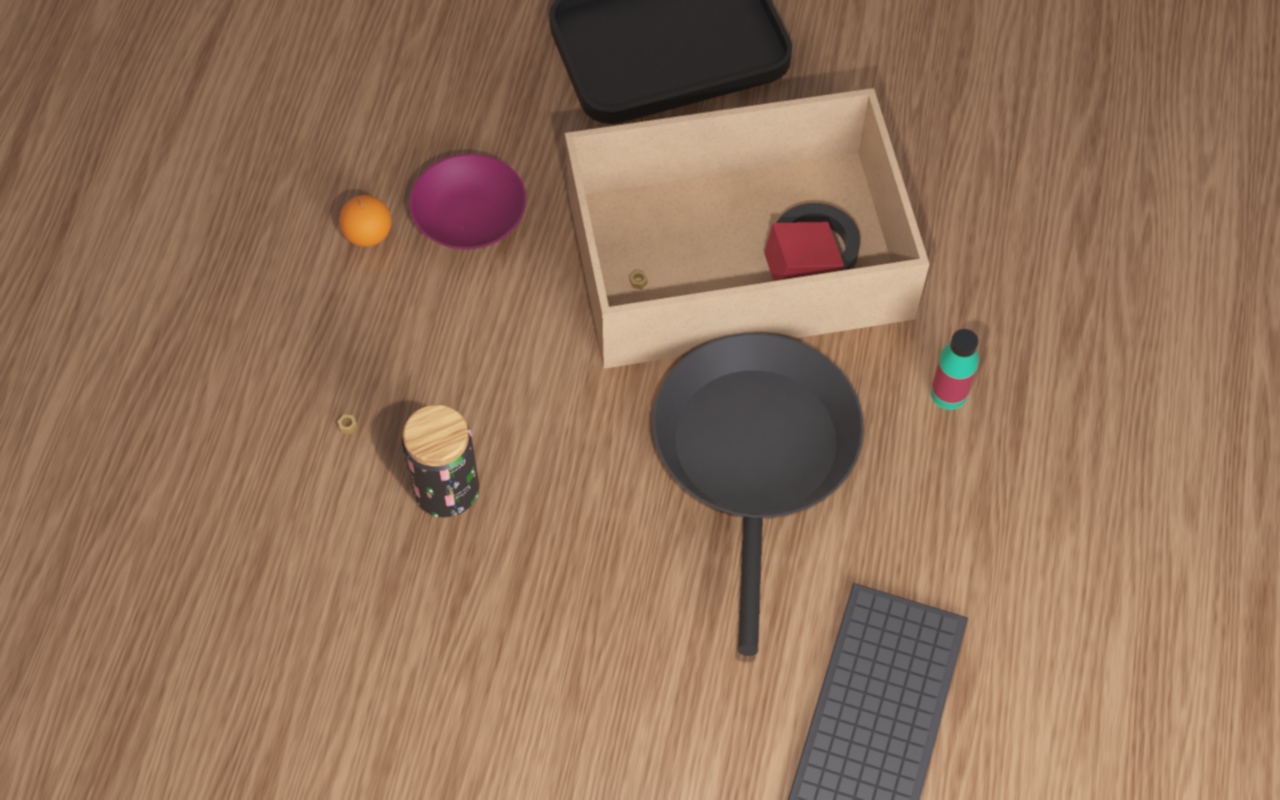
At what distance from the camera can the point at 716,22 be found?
2.42m

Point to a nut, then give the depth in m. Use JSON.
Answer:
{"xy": [349, 428], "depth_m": 2.105}

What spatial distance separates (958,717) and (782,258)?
22.23 inches

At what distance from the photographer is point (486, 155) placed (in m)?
2.31

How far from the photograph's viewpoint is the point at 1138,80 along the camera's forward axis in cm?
237.5

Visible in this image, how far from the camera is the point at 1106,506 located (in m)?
2.07

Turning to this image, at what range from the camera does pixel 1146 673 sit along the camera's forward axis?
1.97 m

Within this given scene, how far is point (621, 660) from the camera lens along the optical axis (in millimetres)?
1977

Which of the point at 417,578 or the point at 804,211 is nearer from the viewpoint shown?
the point at 417,578

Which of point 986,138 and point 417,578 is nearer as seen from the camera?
point 417,578

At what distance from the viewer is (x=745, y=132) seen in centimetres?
223.0

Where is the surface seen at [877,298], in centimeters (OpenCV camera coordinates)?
(27.8, -11.9, 213.5)

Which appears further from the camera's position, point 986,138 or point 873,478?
point 986,138

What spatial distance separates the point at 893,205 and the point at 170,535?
924 millimetres

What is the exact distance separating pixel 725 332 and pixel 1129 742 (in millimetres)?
643

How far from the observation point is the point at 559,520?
2.06m

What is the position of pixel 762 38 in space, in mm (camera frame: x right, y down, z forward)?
(162, -477, 2403)

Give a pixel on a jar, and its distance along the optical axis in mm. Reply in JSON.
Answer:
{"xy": [440, 460], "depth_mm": 1942}

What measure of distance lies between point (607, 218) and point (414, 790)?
2.467ft
